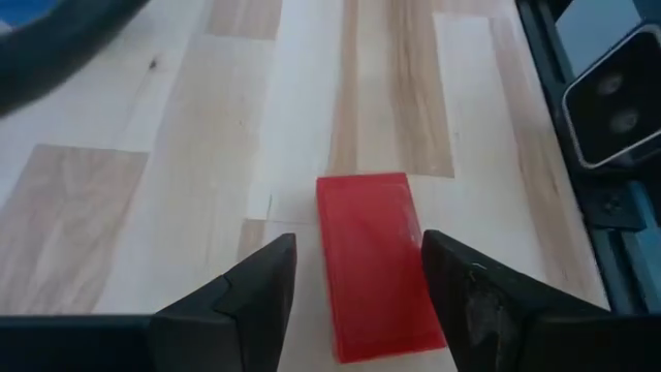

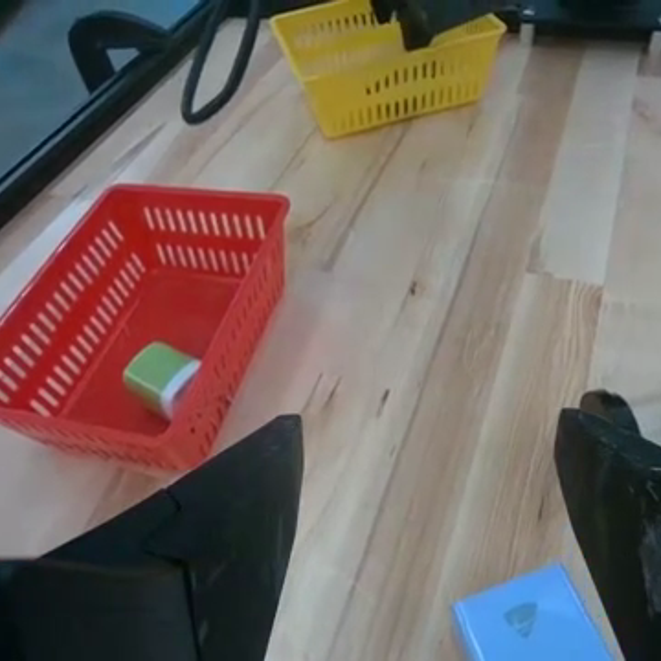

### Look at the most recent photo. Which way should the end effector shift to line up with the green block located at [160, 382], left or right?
left

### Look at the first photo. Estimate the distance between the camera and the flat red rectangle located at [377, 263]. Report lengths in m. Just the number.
0.111

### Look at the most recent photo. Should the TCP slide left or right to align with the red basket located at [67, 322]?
left

